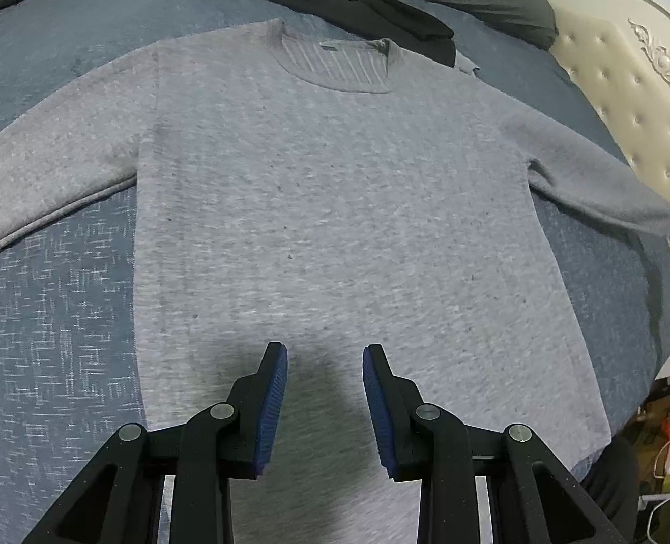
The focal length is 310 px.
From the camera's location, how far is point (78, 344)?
0.169m

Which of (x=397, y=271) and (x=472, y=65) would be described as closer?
(x=397, y=271)

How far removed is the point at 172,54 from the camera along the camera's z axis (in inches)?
10.34

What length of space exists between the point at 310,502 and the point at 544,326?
306 millimetres

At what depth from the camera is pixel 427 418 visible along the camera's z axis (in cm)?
7.7

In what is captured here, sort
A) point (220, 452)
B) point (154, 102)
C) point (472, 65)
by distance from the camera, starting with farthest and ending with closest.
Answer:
1. point (472, 65)
2. point (154, 102)
3. point (220, 452)

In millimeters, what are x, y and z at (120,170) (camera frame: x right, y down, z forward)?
(-169, -80, 196)

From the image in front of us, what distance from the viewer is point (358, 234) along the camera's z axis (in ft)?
0.871

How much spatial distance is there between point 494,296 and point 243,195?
0.256m

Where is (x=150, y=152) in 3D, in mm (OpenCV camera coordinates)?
(-146, -95, 206)

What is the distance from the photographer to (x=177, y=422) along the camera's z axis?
17.3 cm

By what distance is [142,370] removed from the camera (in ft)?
0.579

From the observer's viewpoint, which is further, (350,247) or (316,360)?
(350,247)

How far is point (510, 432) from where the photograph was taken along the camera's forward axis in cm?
6.8

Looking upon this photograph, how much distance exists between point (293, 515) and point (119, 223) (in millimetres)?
256

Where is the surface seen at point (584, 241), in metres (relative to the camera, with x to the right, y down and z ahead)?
(0.429, -0.051, 0.412)

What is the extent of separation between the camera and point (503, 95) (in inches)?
16.63

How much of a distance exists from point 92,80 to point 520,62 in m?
0.979

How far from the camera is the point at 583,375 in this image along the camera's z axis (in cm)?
30.3

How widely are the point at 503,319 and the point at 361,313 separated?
0.159 metres

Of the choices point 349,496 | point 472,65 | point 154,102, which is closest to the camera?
point 349,496

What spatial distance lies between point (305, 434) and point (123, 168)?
0.244 m

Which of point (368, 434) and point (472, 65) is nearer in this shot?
point (368, 434)
